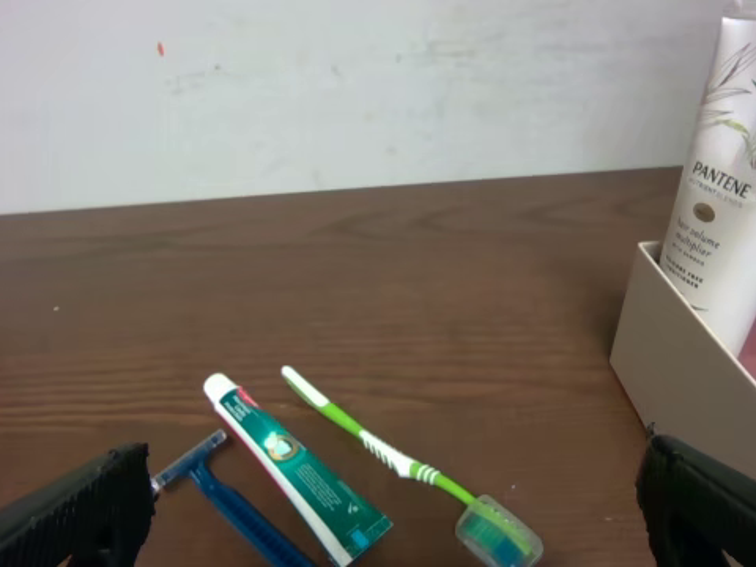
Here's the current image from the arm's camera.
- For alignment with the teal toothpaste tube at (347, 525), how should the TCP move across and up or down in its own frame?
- You'd move 17 millimetres left and 144 millimetres down.
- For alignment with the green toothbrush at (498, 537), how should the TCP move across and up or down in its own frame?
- The gripper should go 54 millimetres right and 137 millimetres down.
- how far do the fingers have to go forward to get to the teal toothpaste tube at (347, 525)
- 102 millimetres or so.
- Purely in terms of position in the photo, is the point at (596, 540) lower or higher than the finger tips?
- In the photo, the point at (596, 540) appears lower than the finger tips.
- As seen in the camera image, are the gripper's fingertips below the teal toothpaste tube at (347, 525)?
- No.
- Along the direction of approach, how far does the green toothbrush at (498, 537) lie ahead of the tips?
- About 90 millimetres along the axis.
